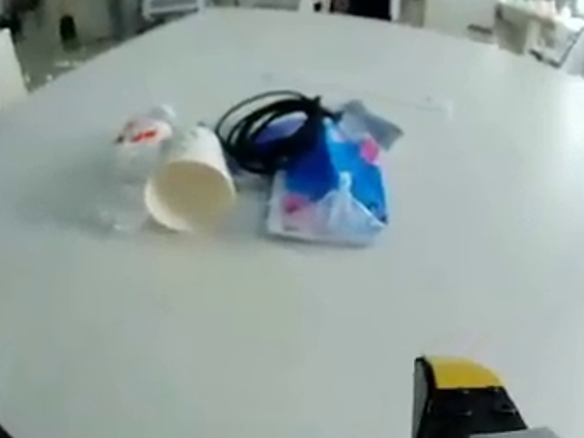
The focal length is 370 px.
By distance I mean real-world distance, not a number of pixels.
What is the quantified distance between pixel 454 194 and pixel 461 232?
0.056 m

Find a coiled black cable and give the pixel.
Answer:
(267, 127)

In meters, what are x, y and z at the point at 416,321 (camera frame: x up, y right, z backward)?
(-0.071, 0.091, -0.245)

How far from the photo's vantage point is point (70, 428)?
0.164m

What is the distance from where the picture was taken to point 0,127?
448 millimetres

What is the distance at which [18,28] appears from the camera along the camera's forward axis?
345.6cm

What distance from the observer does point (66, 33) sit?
3.625 m

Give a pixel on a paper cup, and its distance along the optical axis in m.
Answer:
(188, 182), 0.272 m

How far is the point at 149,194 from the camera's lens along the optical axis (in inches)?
10.65

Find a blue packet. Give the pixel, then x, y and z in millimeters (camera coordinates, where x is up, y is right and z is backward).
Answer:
(333, 189), at (22, 31, -273)

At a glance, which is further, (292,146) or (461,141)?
(461,141)

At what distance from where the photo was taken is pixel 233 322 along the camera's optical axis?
0.238 meters

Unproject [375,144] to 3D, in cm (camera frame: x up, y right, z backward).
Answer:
(7.5, 8.8, -37.1)

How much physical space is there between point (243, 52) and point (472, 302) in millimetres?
608

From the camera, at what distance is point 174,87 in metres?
0.531

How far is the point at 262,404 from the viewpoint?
0.196 meters

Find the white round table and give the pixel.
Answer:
(506, 227)

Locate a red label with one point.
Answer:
(148, 135)

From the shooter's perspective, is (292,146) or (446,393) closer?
(446,393)

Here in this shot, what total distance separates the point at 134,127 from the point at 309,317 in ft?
0.783

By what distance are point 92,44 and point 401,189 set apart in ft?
13.948

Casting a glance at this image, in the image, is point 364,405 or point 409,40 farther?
point 409,40
